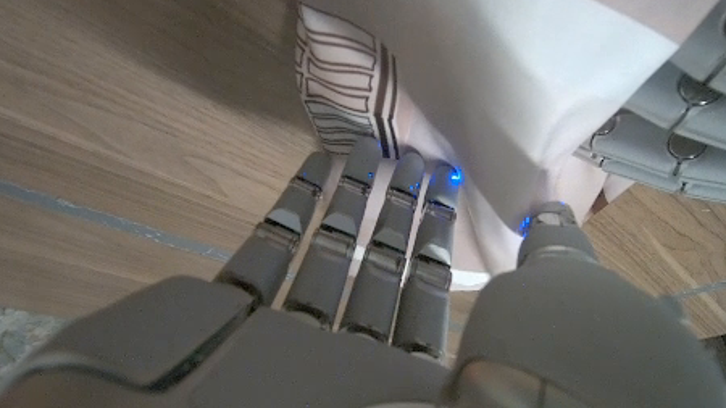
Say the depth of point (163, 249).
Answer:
31.1 centimeters, roughly.
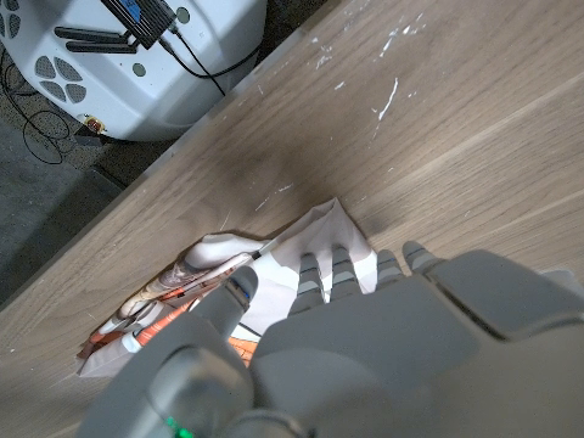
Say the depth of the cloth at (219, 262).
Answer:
22.5 centimeters, roughly.
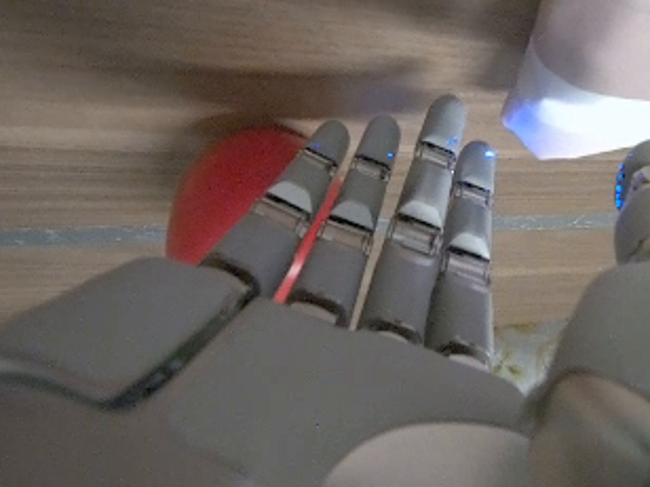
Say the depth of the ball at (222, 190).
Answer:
18.4 centimeters, roughly.
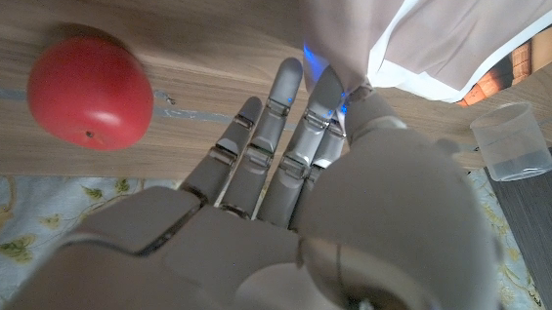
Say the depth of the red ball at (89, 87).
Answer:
15.6 centimeters, roughly.
